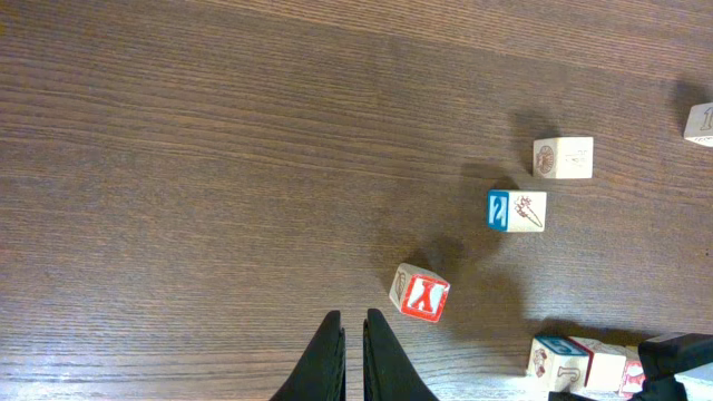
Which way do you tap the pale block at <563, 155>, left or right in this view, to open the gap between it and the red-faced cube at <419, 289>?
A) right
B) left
A
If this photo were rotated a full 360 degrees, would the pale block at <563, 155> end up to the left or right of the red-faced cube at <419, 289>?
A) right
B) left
A
